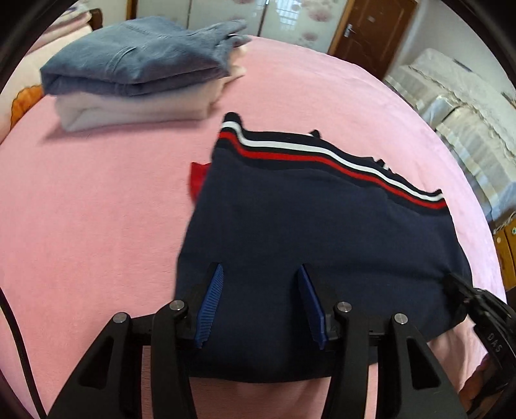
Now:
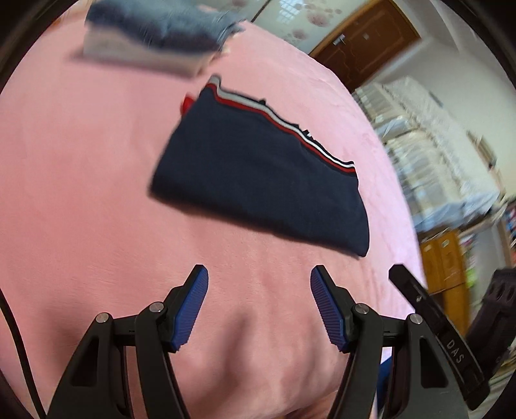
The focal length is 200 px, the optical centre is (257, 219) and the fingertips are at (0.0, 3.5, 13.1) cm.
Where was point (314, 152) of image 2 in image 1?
[401, 196]
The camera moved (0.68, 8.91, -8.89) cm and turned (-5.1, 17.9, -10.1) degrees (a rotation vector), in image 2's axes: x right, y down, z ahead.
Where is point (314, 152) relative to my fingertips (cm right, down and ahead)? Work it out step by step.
Match in image 1: (401, 196)
Lens distortion: too large to triangulate
Estimated depth ≈ 30.2 cm
Right of the camera ≈ 9.3 cm
Down from the camera ≈ -10.9 cm
Offset = (right, down, depth) - fingertips = (9.3, -10.9, 30.2) - (0.0, 3.5, 13.1) = (9.3, -14.4, 17.1) cm
Between the fingers? no
